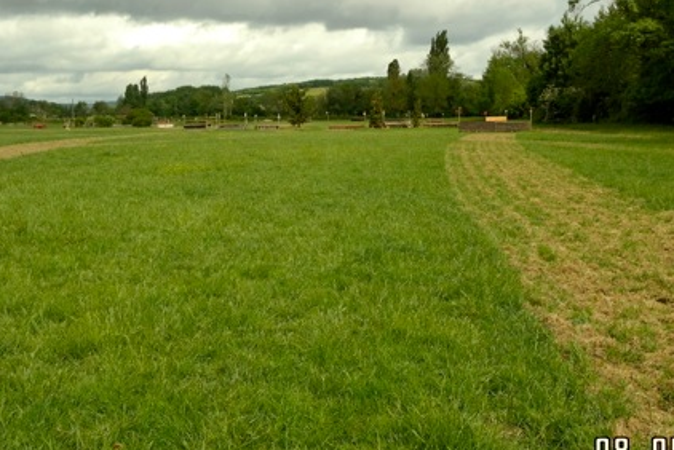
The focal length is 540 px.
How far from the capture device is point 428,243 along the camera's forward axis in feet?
27.0

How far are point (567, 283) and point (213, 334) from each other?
167 inches

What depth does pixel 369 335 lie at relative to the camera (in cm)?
487

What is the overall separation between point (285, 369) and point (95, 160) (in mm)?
19618

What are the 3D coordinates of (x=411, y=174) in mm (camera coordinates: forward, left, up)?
(16528, -2275, 1561)

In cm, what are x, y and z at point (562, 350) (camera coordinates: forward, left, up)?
(471, -193, -106)

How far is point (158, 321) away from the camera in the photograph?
5130 millimetres

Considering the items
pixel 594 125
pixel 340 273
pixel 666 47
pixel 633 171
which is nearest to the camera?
pixel 340 273

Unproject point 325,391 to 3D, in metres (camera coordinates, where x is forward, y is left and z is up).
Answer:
(3.96, 0.08, -1.18)

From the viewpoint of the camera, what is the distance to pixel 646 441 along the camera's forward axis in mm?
3449

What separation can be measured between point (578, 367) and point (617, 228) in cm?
605

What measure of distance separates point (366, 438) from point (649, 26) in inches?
1782

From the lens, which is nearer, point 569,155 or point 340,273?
point 340,273

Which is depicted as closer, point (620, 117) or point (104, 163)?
point (104, 163)

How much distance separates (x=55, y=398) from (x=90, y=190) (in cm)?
975

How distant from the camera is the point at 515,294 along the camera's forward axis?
6009 millimetres

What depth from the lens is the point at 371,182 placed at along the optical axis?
14460 mm

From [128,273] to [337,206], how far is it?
208 inches

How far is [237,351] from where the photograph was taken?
14.8 ft

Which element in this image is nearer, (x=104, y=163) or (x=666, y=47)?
(x=104, y=163)

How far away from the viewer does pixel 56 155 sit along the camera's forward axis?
24.3m

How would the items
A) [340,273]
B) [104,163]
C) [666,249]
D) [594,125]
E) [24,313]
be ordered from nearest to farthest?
[24,313], [340,273], [666,249], [104,163], [594,125]

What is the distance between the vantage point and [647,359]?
181 inches
